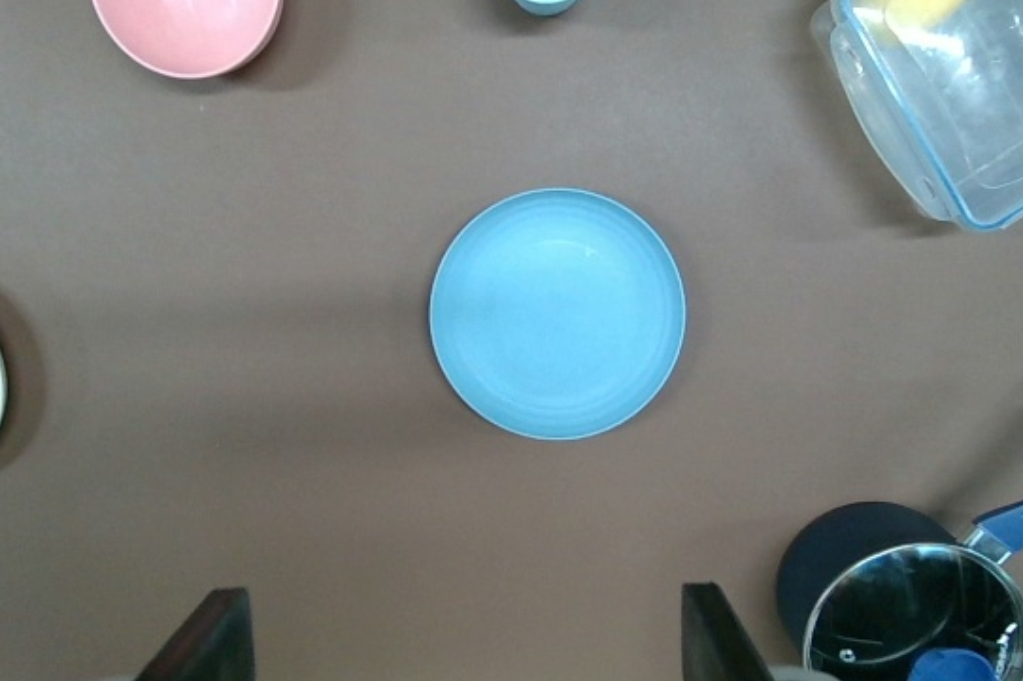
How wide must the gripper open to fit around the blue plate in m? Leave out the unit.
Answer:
0.199
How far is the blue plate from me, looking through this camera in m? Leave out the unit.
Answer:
0.582
